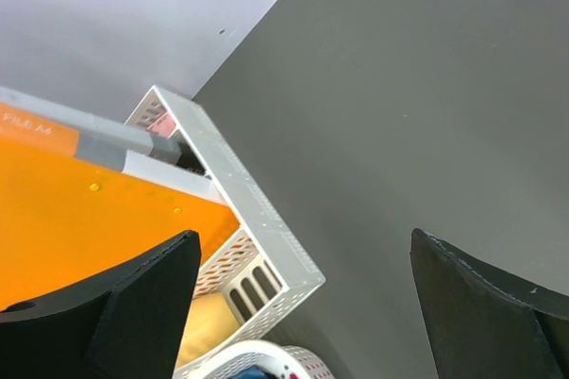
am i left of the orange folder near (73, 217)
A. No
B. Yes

A

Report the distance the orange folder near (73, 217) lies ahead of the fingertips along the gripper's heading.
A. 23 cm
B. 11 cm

B

